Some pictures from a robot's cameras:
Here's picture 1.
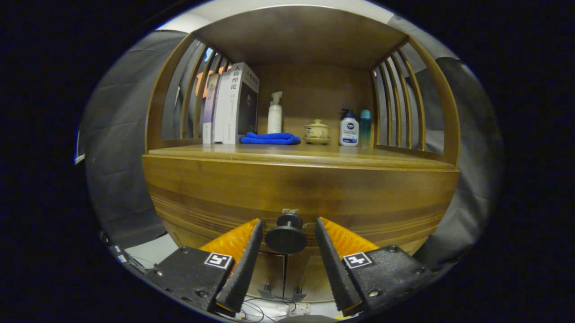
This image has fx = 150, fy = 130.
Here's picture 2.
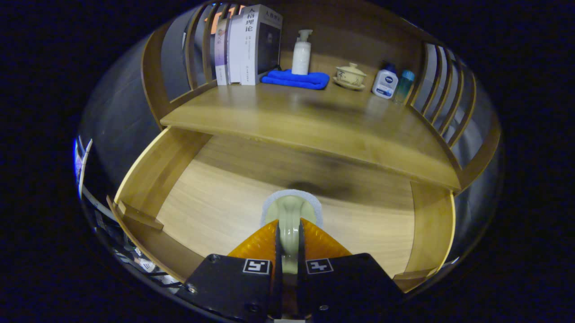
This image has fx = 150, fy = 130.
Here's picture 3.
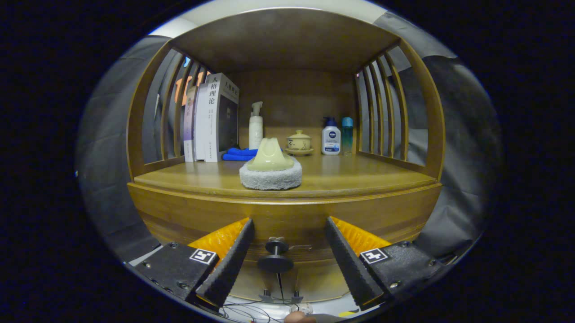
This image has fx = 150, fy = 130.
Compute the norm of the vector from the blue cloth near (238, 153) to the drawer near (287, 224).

Estimated: 26.1 centimetres.

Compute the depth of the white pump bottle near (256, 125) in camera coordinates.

It's roughly 42.5 centimetres from the lens.

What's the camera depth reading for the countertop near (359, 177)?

The depth is 18.7 centimetres.

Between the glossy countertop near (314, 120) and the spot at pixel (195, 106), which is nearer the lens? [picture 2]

The glossy countertop near (314, 120) is the nearer one.

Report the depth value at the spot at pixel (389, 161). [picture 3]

I'd estimate 29.0 centimetres.

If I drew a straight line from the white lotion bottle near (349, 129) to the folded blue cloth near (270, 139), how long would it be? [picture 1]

Close to 25.3 centimetres.

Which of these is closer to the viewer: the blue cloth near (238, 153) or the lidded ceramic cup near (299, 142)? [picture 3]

I'd say the blue cloth.

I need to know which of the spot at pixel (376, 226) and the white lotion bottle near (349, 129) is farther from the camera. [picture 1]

The more distant is the white lotion bottle near (349, 129).

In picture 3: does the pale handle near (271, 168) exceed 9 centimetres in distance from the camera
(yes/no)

yes

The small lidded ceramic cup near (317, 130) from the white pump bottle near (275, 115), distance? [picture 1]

They're about 14.7 centimetres apart.

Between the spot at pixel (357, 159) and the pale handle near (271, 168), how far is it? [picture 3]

~28.8 centimetres

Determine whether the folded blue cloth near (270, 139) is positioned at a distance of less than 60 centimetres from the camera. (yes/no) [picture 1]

yes

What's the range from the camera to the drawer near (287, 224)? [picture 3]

About 13.5 centimetres.

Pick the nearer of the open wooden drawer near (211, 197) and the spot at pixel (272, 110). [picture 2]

The spot at pixel (272, 110) is closer.

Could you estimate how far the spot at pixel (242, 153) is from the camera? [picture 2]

Approximately 27.6 centimetres.

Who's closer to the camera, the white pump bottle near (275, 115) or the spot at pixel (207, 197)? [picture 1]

the spot at pixel (207, 197)

